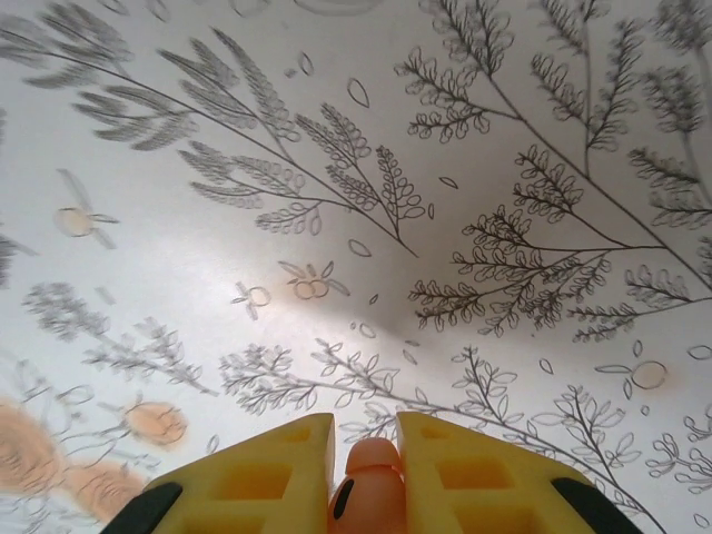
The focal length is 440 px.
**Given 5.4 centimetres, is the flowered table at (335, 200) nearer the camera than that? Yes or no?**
no

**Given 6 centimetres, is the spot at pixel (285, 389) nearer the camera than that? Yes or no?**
no

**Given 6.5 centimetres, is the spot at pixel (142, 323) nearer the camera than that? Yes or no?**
no

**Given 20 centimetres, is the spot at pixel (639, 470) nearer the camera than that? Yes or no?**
yes

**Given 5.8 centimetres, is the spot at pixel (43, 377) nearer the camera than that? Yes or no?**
no

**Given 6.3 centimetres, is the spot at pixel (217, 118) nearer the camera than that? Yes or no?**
no

